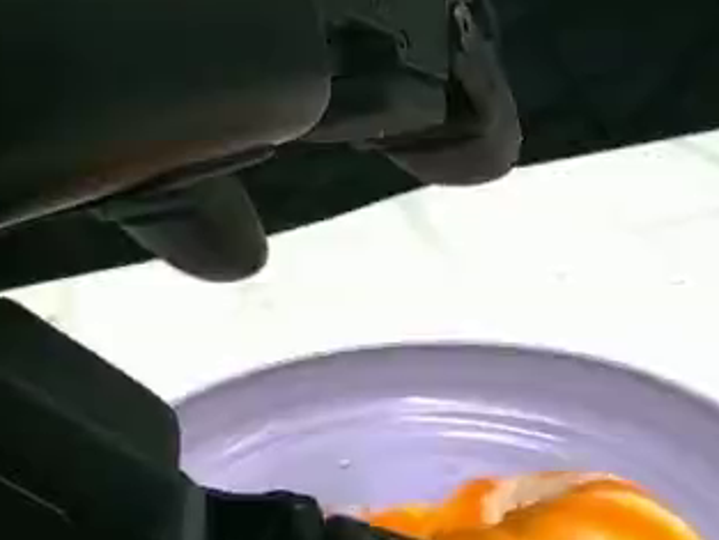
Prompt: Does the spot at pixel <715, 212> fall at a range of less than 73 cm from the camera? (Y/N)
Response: Y

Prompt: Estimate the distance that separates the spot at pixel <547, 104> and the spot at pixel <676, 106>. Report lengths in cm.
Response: 12.3 cm

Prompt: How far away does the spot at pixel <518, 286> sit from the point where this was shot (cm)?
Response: 39.0 cm

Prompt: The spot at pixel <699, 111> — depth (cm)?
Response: 84.5 cm

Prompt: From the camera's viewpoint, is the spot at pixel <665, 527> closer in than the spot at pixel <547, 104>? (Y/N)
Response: Y

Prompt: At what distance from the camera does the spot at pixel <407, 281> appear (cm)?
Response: 41.0 cm

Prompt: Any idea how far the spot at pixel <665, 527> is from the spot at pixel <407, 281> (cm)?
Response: 24.6 cm

